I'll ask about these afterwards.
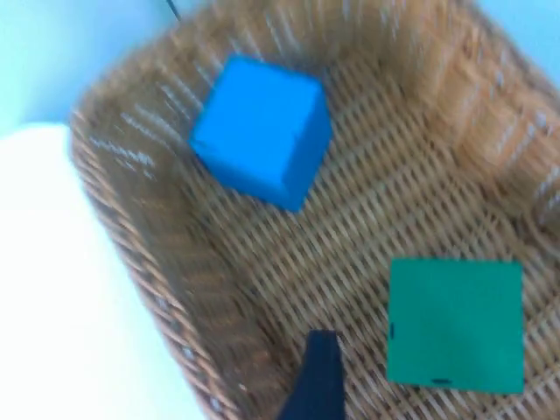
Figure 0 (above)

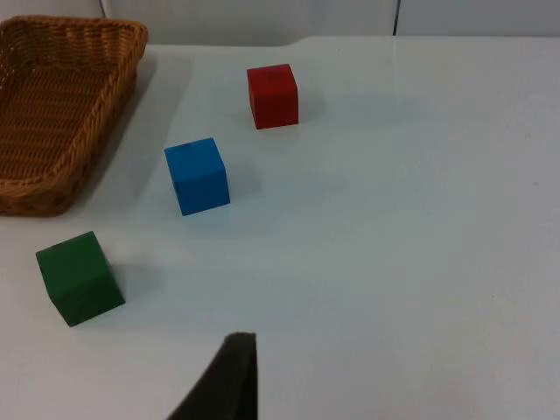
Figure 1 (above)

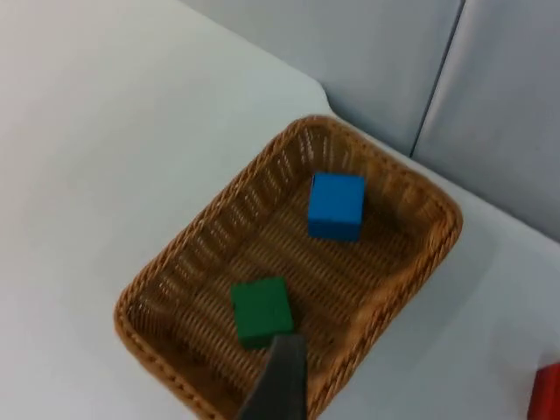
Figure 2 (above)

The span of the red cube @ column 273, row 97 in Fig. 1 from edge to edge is 2.1 inches.
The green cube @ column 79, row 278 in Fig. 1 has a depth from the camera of 16.8 inches.
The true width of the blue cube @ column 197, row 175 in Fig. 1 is 2.0 inches.
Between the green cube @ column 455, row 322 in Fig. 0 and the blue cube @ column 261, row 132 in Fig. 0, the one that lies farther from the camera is the blue cube.
